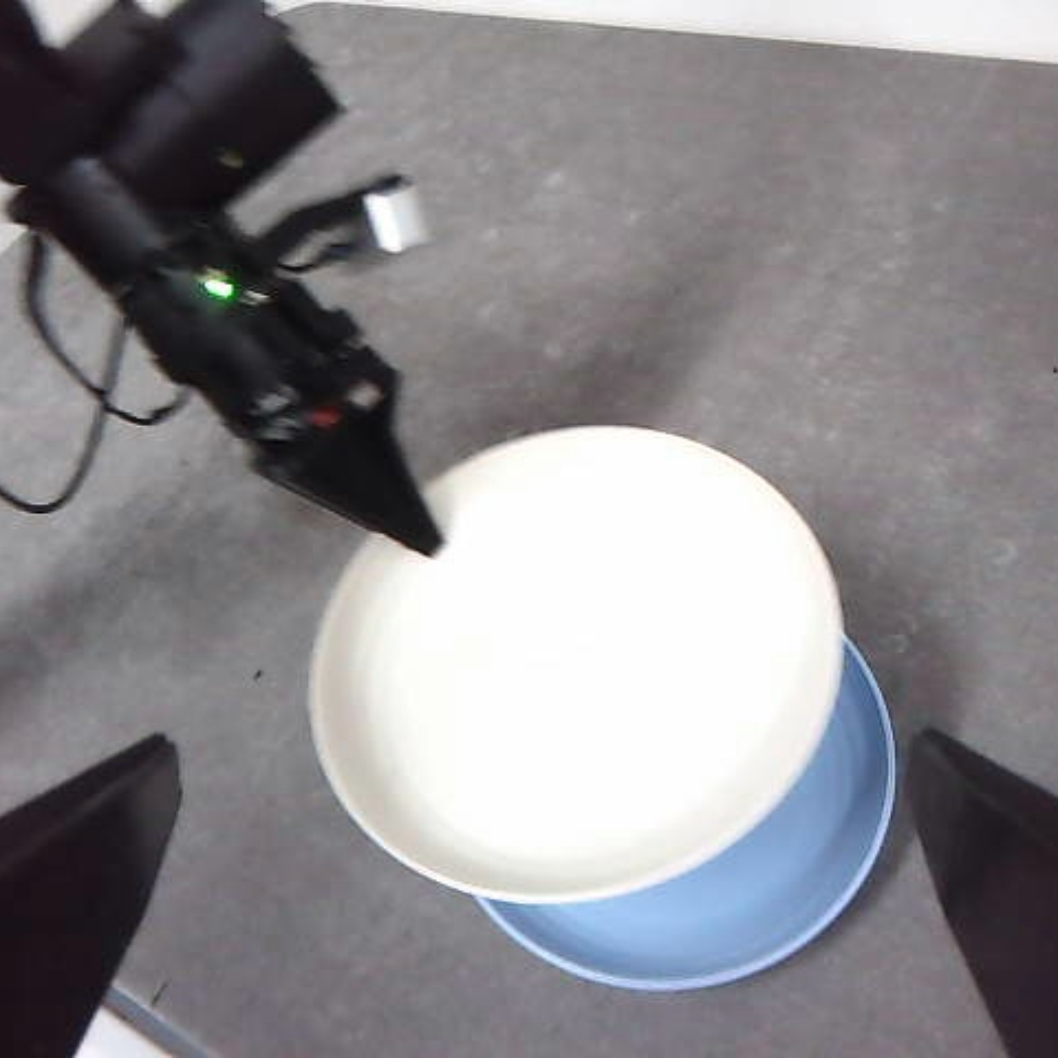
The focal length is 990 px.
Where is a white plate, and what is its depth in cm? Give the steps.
Location: (565, 704)
Opposite edges: (382, 843), (774, 491)
Size in the image = √((774 − 382)² + (843 − 491)²) = 527 px
Real size ≈ 18.9 cm
Distance = focal length × real size ÷ size in the image = 990 × 18.9 ÷ 527 = 35.5 cm
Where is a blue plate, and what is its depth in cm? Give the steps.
Location: (717, 924)
Opposite edges: (568, 971), (894, 746)
Size in the image = √((894 − 568)² + (971 − 746)²) = 396 px
Real size ≈ 16.2 cm
Distance = focal length × real size ÷ size in the image = 990 × 16.2 ÷ 396 = 40.5 cm
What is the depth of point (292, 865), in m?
0.465
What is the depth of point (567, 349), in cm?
62.2
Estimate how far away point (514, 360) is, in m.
0.627
